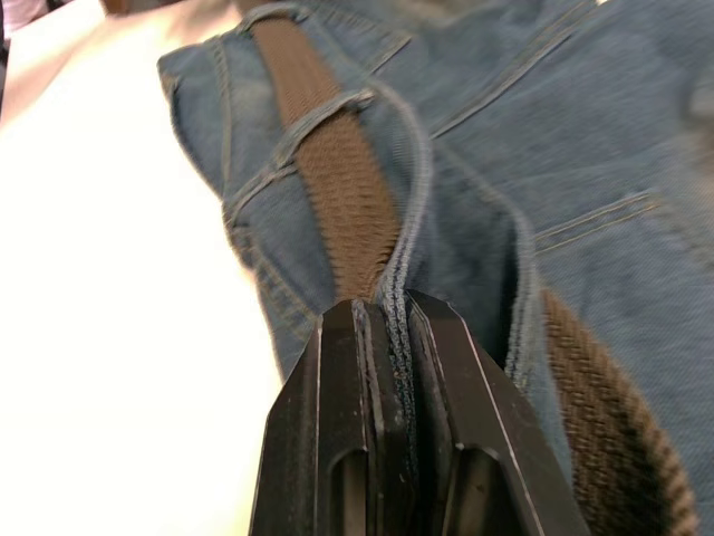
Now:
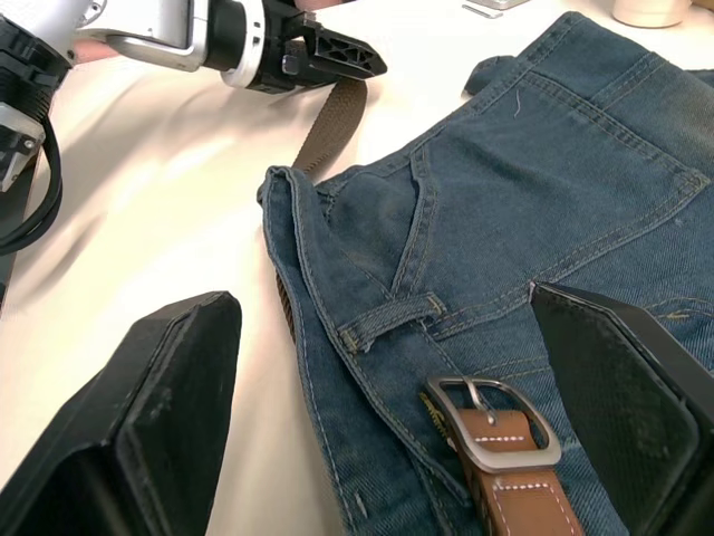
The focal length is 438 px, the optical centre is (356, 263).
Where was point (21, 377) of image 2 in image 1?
[14, 232]
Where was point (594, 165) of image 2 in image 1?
out of view
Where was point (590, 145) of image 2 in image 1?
out of view
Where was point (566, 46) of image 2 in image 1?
out of view
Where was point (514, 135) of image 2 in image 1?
out of view
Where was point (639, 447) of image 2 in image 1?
on the gripper
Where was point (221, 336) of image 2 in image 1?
on the gripper
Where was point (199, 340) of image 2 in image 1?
on the gripper
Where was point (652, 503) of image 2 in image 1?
on the gripper
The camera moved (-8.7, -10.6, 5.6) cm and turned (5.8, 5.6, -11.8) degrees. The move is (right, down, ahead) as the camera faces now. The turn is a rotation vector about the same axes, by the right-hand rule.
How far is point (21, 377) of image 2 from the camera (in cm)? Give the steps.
Match in image 1: (14, 232)
Lens distortion: small
Without the rotation = (14, 232) rotated by (-5.8, -5.6, 11.8) degrees = (-46, 196)
Parallax in y = 196 - 377 = -181 px
Pixels from centre = 196 - 263 = -67 px
Depth = (focal length * move down - pixels from centre * move ahead) / parallax = (438 * (-10.6) - (-67) * 5.6) / (-181) = (-4642.8 - (-375.2)) / (-181) = -4267.6 / (-181) = 23.6 cm
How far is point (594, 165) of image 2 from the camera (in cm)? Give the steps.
Match in image 1: out of view, so can't triangulate
Depth ≈ 27.8 cm
